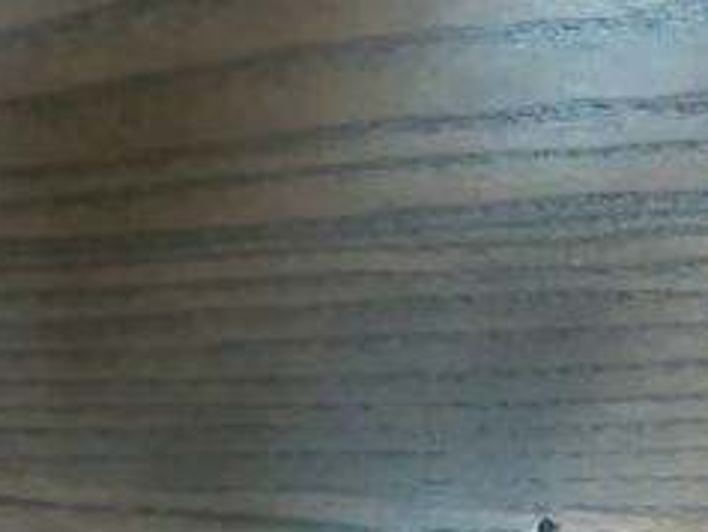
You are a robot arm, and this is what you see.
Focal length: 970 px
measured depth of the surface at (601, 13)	17.4 cm.
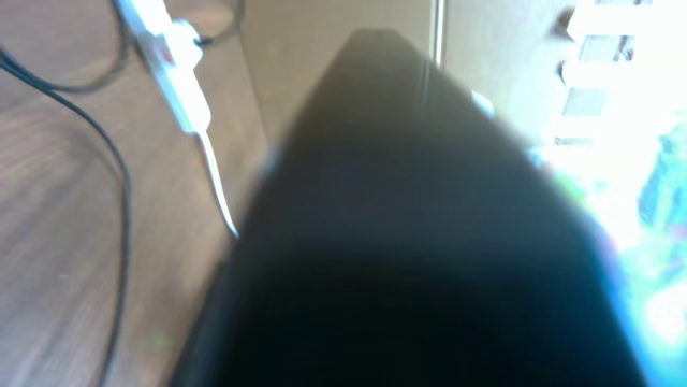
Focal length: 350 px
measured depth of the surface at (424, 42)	75.4 cm.
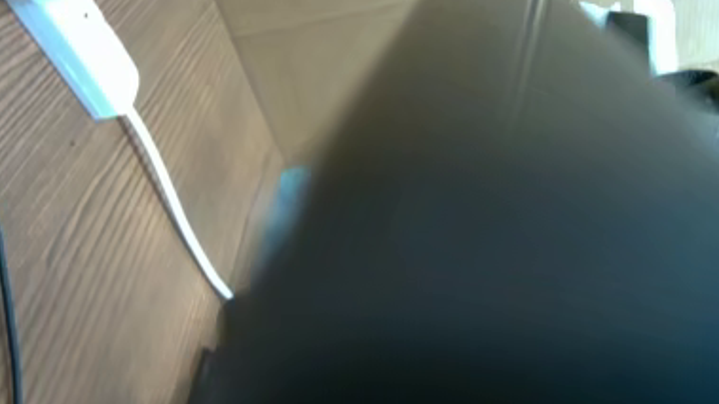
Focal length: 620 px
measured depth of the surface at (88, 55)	49.1 cm.
